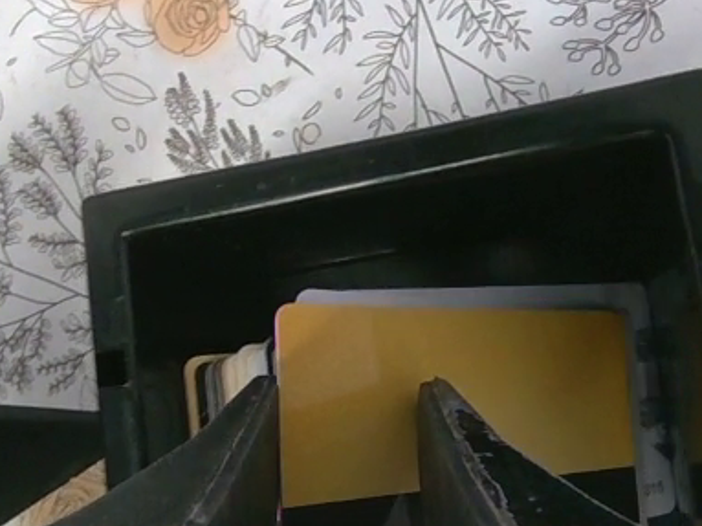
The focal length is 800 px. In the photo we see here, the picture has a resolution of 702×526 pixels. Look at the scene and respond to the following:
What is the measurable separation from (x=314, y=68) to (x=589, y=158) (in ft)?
0.37

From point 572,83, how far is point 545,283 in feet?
0.20

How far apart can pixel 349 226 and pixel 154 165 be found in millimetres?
104

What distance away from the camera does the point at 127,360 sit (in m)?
0.15

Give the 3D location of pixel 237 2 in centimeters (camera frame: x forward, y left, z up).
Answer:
(24.1, 3.4, 7.8)

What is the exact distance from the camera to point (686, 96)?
13.1 centimetres

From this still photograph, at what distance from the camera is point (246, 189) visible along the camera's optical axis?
149 mm

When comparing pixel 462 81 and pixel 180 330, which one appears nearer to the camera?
pixel 180 330

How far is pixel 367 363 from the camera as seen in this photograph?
0.15 meters

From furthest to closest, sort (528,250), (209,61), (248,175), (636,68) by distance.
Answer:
(209,61) > (636,68) > (528,250) > (248,175)

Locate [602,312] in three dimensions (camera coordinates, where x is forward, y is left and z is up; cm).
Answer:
(17.1, -5.4, -1.1)

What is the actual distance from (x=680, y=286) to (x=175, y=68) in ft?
0.55

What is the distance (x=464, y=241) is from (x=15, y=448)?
13.3 centimetres

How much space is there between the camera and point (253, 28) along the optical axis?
239 millimetres

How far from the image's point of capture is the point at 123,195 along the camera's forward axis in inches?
6.15

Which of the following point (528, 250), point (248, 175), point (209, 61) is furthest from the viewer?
point (209, 61)

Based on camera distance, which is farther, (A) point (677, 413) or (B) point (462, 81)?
(B) point (462, 81)

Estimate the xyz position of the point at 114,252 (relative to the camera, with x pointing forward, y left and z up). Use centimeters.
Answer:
(15.6, 4.6, 0.2)

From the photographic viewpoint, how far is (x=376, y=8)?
229 mm

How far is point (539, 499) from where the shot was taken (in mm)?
85

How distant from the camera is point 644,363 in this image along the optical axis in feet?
0.57

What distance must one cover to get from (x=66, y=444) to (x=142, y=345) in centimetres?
8.6

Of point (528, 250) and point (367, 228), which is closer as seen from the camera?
point (367, 228)
